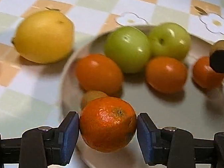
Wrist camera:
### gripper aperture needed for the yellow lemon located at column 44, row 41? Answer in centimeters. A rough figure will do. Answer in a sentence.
My estimate is 6 cm.

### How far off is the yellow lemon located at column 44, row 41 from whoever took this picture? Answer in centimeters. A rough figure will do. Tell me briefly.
23 cm, roughly.

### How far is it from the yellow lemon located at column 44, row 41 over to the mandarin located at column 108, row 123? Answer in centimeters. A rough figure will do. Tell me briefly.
approx 12 cm

